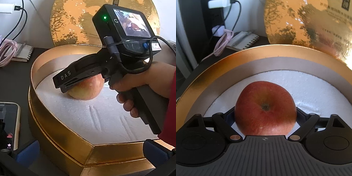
What's the depth of the apple at pixel (87, 90) in this frame (inches)?
approximately 11.8 inches
Is the spot at pixel (27, 77) more remote from the camera than the gold heart-shaped box at pixel (112, 151)? Yes or no?
yes
How far from the camera would you say the spot at pixel (21, 169) is (inches)?
approximately 2.8 inches
How far does the camera sit from the spot at pixel (25, 42) (inches)?
approximately 21.2 inches
Quick one: depth of the spot at pixel (0, 130) (inches)?
approximately 8.8 inches
